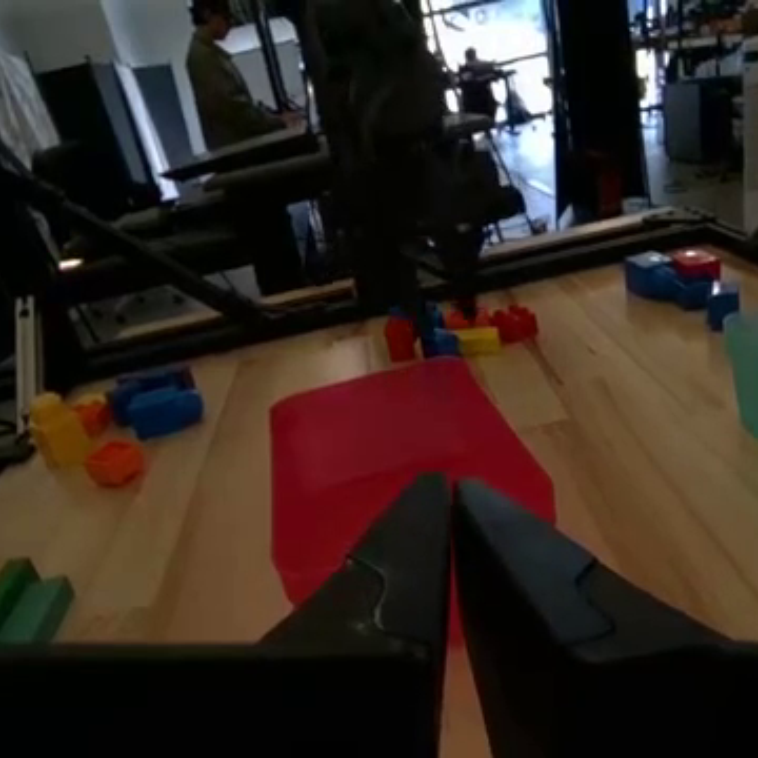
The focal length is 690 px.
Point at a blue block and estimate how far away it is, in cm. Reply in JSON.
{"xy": [165, 411], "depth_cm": 58.9}
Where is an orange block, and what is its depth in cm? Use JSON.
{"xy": [114, 464], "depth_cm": 52.6}
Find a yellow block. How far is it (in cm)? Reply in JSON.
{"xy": [479, 340], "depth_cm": 60.0}
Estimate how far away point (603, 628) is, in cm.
6.0
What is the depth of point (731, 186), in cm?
344.8
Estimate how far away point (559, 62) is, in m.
3.218
